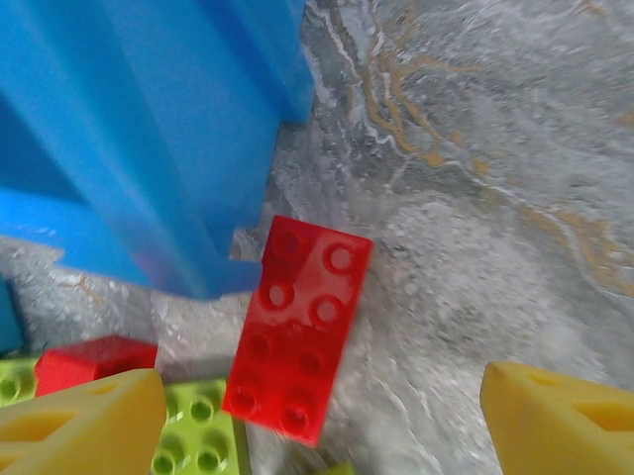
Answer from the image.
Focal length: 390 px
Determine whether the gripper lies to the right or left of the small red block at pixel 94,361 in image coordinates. Right
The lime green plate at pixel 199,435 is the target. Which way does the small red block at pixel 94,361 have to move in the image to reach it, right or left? Right
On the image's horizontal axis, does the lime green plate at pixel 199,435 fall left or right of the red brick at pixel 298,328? Left
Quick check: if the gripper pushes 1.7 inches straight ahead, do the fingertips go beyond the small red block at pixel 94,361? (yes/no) Yes
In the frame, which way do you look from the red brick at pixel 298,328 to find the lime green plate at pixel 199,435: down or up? Down
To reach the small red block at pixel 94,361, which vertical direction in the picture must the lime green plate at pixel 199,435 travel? Up
